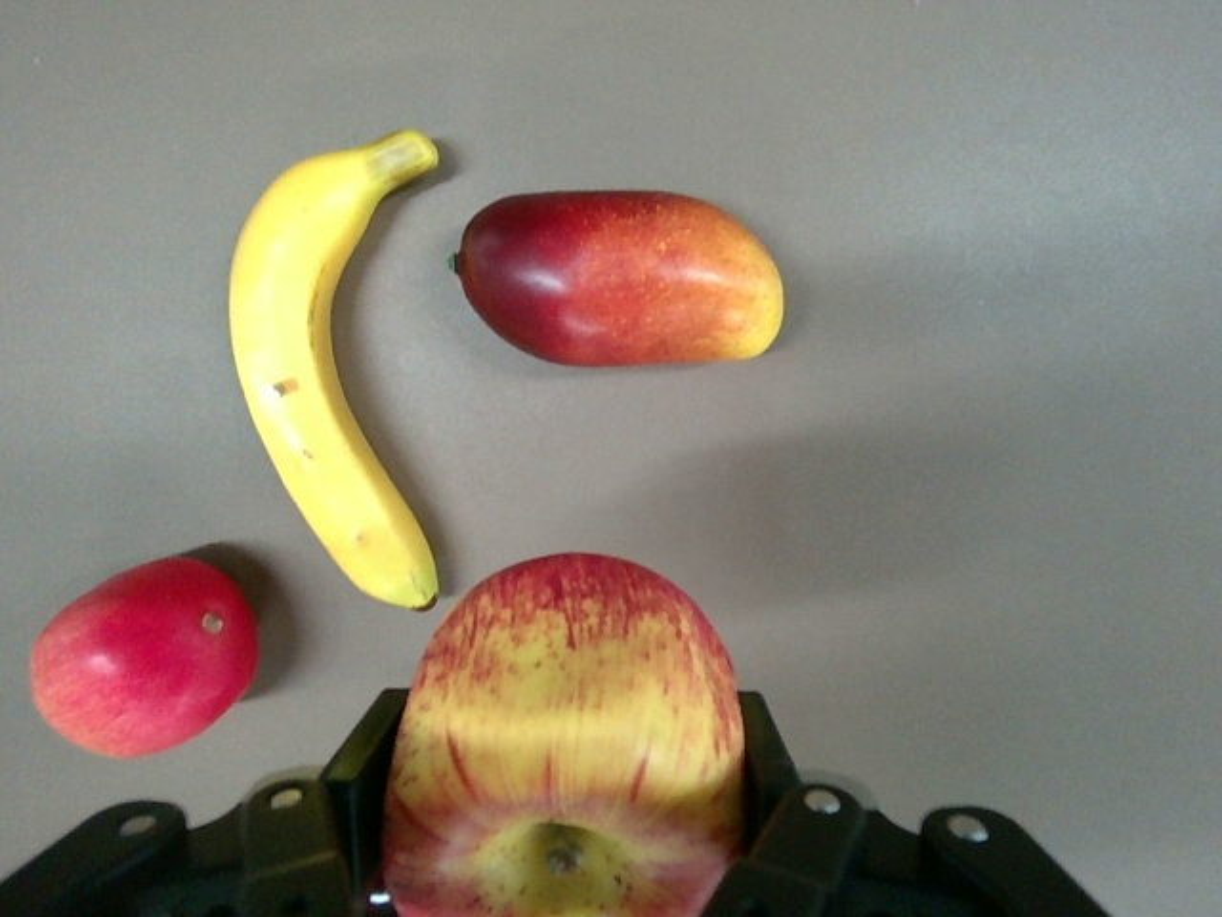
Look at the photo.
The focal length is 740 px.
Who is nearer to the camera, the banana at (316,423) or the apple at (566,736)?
apple
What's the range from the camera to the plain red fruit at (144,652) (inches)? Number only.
10.9
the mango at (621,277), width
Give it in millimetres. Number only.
61
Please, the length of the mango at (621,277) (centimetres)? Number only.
11.7
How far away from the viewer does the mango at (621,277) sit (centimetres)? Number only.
25.4
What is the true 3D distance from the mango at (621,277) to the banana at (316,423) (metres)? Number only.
0.131
